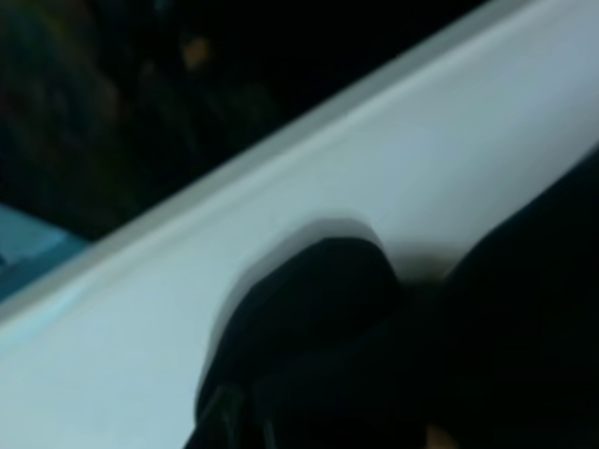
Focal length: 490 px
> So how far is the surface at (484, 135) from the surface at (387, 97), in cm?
Approximately 11.4cm.
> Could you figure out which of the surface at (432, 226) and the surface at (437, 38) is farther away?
The surface at (432, 226).
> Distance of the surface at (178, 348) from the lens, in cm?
Approximately 59.9cm.
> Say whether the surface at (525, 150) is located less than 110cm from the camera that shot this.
Yes.
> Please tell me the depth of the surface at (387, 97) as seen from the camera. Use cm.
Approximately 48.8cm.
